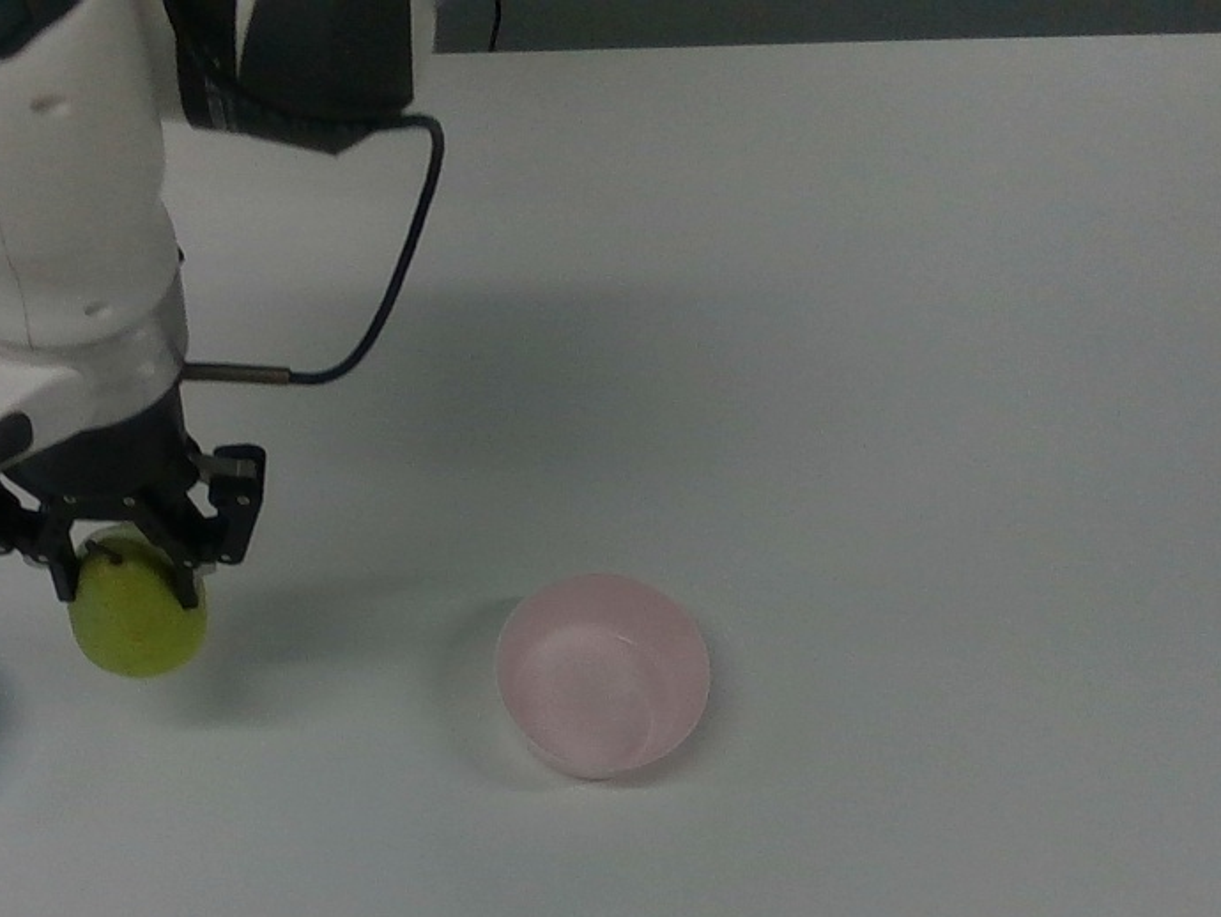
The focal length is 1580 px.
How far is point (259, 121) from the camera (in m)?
0.571
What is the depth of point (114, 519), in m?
0.705
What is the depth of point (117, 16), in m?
0.480
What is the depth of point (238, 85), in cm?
55.6
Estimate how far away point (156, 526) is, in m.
0.699
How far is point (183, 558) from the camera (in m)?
0.730
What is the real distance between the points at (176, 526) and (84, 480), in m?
0.079
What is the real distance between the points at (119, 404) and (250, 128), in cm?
11.3
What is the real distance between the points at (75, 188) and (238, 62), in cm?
8.7
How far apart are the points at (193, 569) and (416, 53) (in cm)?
27.8
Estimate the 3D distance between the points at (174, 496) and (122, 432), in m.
0.074
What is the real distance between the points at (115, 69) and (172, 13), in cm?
6.6
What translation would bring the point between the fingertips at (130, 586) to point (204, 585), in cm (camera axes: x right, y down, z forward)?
3.9, 0.0, -1.4
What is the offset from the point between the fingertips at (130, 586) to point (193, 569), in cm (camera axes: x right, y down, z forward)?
3.6, -0.8, -2.7
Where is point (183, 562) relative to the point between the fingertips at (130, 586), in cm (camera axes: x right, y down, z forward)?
3.3, -1.0, -4.2
